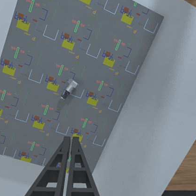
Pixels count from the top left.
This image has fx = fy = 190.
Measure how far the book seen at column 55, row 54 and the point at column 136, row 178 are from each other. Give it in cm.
24.0
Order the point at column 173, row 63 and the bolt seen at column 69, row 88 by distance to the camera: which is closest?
bolt seen at column 69, row 88
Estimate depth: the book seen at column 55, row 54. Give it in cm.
22.1
